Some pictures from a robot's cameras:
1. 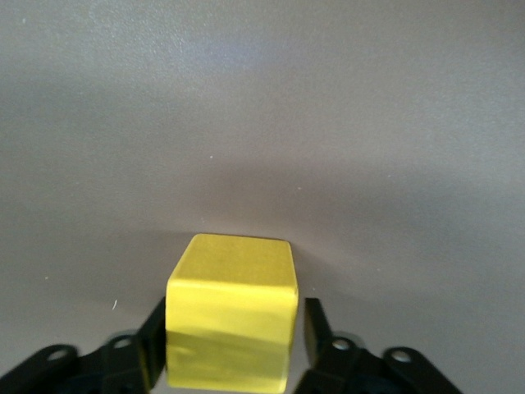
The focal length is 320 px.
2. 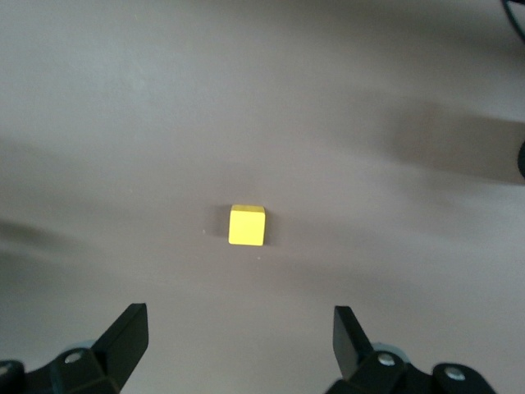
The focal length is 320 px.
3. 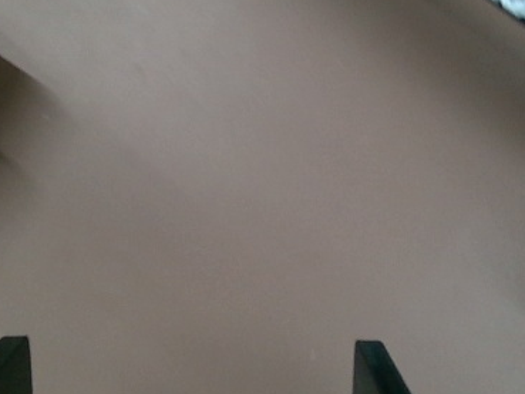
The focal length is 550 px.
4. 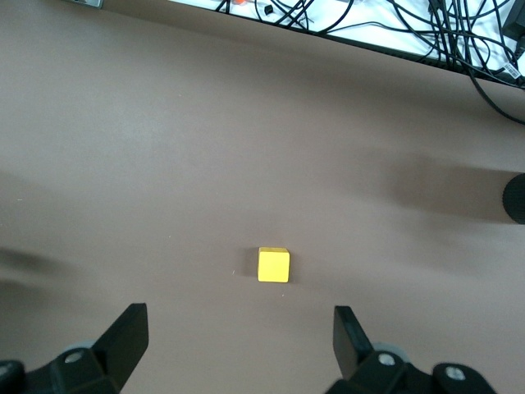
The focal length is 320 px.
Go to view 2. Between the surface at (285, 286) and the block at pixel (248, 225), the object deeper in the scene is the surface at (285, 286).
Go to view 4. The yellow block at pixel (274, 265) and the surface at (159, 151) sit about 0.286 metres from each other.
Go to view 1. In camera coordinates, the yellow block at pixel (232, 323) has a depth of 0.121 metres.
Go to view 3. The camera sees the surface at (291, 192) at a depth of 0.631 metres.
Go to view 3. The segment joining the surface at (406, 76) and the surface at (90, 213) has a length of 0.395 metres.
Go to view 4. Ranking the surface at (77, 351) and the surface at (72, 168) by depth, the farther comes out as the surface at (72, 168).
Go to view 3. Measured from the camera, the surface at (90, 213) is 0.622 metres away.
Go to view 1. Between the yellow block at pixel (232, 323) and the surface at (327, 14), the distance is 0.135 metres.
